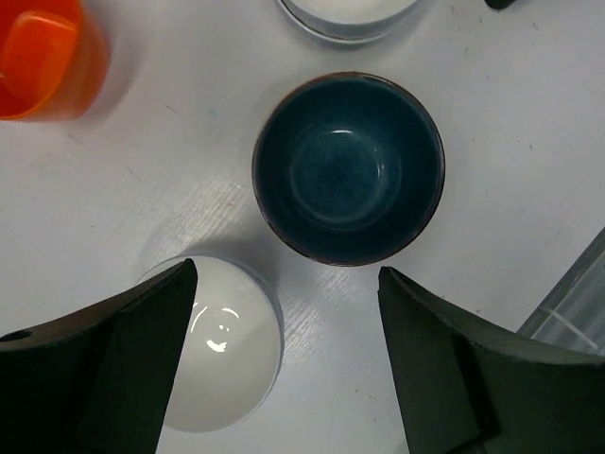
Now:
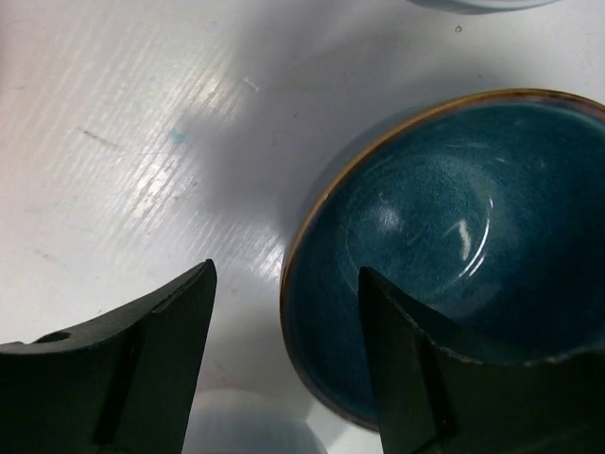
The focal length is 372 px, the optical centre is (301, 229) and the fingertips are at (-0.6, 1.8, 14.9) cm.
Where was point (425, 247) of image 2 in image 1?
[343, 183]
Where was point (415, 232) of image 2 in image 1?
[336, 173]
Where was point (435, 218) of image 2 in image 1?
[347, 165]
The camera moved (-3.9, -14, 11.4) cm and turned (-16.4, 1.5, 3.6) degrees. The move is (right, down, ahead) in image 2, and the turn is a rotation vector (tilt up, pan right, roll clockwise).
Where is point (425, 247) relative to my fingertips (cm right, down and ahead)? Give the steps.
Same point in image 1: (343, 183)
Lens distortion: small
With the camera's turn undone = (343, 183) rotated by (16.4, -1.5, -3.6) degrees = (329, 65)
Parallax in y = 65 − 247 = -182 px
Pixels from centre = 65 − 229 = -164 px
Depth = (focal length × move down − pixels from centre × move ahead) / parallax = (372 × (-14) − (-164) × 11.4) / (-182) = (-5208 − (-1869.6)) / (-182) = -3338.4 / (-182) = 18.3 cm
Right of the camera = (x − centre x) × depth / focal length = (425 − 301) × 18.3 / 372 = 6.1 cm
Down from the camera = (y − centre y) × depth / focal length = (247 − 229) × 18.3 / 372 = 0.9 cm
From the fingertips = (right, down, depth) − fingertips = (6.1, 0.9, 18.3) − (-0.6, 1.8, 14.9) = (6.7, -0.9, 3.4) cm
Between the fingers? no
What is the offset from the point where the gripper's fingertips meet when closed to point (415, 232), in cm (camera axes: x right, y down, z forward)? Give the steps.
Same point in image 1: (336, 173)
Lens distortion: small
With the camera's turn undone = (336, 173) rotated by (16.4, -1.5, -3.6) degrees = (321, 54)
Parallax in y = 54 − 232 = -178 px
Pixels from centre = 54 − 229 = -175 px
Depth = (focal length × move down − pixels from centre × move ahead) / parallax = (372 × (-14) − (-175) × 11.4) / (-178) = (-5208 − (-1995)) / (-178) = -3213 / (-178) = 18.1 cm
Right of the camera = (x − centre x) × depth / focal length = (415 − 301) × 18.1 / 372 = 5.5 cm
Down from the camera = (y − centre y) × depth / focal length = (232 − 229) × 18.1 / 372 = 0.1 cm
From the fingertips = (right, down, depth) − fingertips = (5.5, 0.1, 18.1) − (-0.6, 1.8, 14.9) = (6.1, -1.7, 3.2) cm
Between the fingers? no
